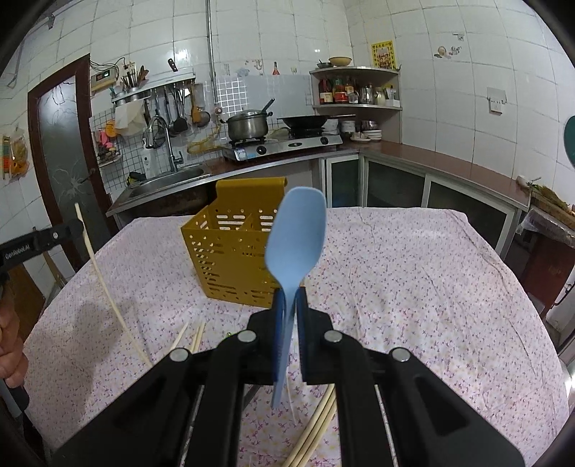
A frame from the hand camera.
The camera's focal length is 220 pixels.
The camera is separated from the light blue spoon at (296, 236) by 13 centimetres.
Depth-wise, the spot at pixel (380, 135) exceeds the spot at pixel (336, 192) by 24 centimetres.
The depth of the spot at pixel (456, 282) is 30 centimetres.
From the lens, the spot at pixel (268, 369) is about 6 centimetres away.
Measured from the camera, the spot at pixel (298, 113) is 164 centimetres away.
